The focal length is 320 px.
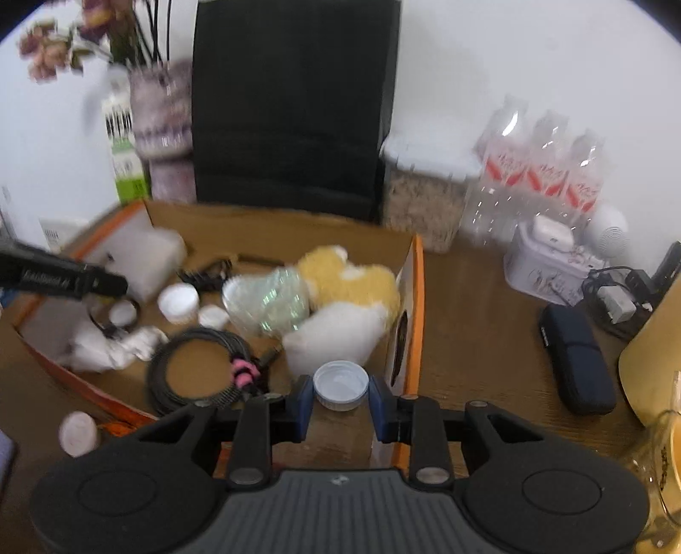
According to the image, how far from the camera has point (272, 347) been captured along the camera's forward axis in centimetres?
25.8

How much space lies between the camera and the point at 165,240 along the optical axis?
308 millimetres

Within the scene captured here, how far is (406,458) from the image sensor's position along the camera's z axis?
0.427ft

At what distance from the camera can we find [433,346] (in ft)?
0.939

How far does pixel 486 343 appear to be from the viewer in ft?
0.959

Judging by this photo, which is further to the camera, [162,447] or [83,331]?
[83,331]

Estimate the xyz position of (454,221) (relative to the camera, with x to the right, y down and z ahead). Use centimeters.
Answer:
(13.7, -10.5, 35.7)

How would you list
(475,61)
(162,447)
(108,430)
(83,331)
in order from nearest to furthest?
(162,447) < (108,430) < (83,331) < (475,61)

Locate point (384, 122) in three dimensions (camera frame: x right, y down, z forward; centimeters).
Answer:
(4.9, -20.7, 31.0)

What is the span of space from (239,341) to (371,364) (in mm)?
110

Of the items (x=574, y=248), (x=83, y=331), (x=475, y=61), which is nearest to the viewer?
(x=83, y=331)

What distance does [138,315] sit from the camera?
0.277 metres

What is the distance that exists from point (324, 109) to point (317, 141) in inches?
1.59

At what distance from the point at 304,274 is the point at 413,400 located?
0.187m

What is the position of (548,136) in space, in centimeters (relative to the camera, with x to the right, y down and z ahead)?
(27.4, -22.6, 30.6)

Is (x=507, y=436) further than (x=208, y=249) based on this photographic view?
No

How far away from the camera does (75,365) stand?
0.208 m

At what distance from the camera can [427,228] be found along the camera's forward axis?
1.222ft

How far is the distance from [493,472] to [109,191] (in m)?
0.881

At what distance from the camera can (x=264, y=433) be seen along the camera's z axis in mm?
73

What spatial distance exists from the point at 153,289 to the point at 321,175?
230 millimetres

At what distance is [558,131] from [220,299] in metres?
0.467

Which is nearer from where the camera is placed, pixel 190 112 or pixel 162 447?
pixel 162 447
